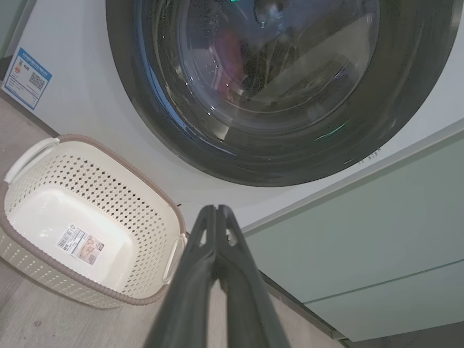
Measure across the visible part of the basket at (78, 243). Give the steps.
True size ≈ 25.0 cm
Edge pixels: (53, 290), (125, 162)
Apparent size = sqrt((125 - 53)^2 + (290 - 162)^2) = 147 px
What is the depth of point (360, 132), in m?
0.43
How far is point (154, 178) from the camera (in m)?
0.60
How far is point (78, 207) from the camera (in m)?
0.54
